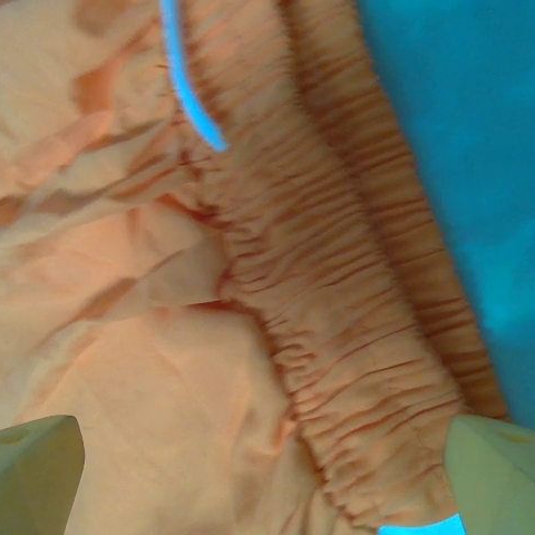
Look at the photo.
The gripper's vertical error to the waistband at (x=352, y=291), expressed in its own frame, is 19 millimeters up.
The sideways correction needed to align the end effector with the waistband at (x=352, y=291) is 23 millimeters to the right.
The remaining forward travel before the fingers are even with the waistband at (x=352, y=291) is 31 millimeters.
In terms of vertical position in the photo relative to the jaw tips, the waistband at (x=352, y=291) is further up.
